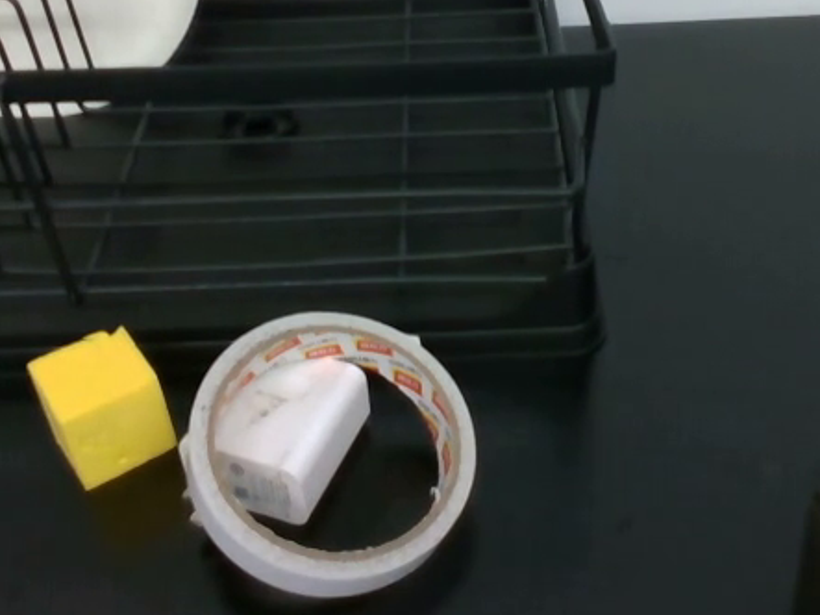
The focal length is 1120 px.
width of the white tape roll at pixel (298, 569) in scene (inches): 3.7
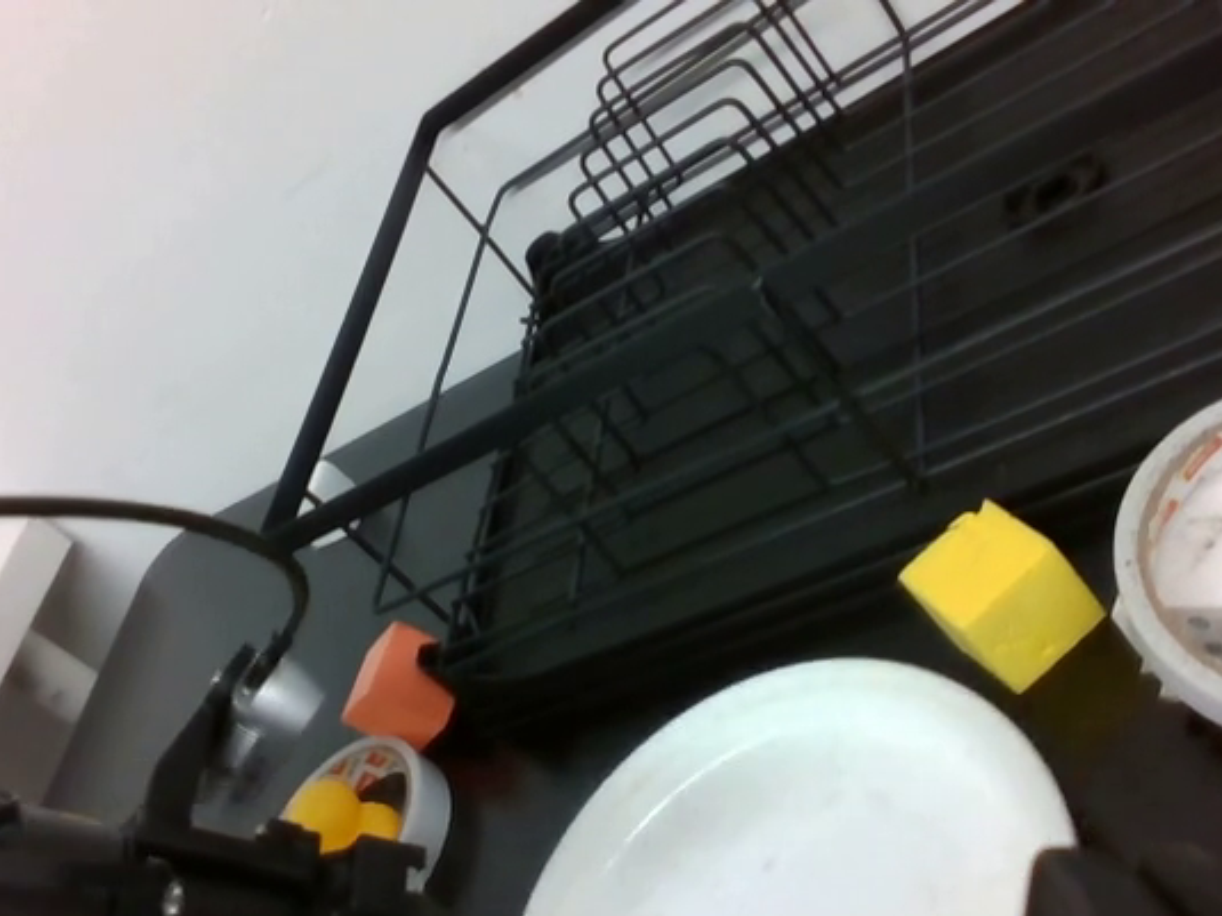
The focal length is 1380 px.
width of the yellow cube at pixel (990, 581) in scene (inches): 1.9
